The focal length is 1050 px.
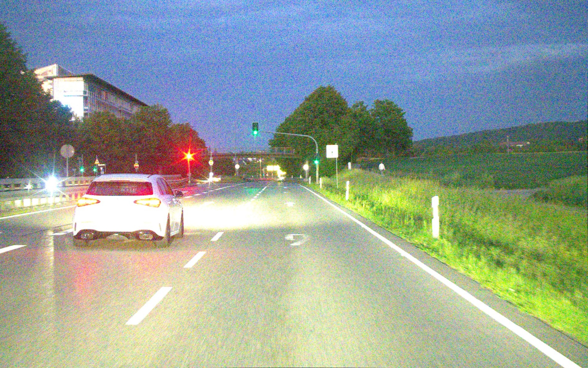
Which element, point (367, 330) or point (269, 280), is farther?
point (269, 280)

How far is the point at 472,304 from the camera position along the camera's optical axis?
38.9 ft

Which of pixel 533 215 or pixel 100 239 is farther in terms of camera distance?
pixel 533 215

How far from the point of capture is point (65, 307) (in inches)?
455

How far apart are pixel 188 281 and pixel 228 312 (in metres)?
3.24

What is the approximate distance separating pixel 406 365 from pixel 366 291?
16.3 feet

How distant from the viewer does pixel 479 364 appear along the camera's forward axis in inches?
326

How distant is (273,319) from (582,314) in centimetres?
306

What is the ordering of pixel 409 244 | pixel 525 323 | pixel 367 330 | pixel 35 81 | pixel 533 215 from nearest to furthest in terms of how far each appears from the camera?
pixel 367 330 < pixel 525 323 < pixel 409 244 < pixel 533 215 < pixel 35 81

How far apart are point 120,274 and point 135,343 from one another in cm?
619

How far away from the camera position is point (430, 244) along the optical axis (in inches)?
862

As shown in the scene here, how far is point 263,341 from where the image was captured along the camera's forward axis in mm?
9284

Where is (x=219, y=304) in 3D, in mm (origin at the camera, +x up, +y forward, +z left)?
(-1403, 11980, 831)

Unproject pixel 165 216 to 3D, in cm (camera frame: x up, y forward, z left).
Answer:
(-64, 1877, 226)

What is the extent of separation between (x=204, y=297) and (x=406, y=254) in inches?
278

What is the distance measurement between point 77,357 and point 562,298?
6508mm

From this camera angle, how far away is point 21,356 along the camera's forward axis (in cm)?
857

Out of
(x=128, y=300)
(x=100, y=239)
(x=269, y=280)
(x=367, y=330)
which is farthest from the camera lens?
(x=100, y=239)

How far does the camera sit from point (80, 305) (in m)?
11.7

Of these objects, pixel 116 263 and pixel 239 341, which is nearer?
pixel 239 341

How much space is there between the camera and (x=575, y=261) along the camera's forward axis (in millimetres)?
18280

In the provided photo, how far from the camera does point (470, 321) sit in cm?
1066

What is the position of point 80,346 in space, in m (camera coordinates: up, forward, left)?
(-1.41, 8.95, 1.80)
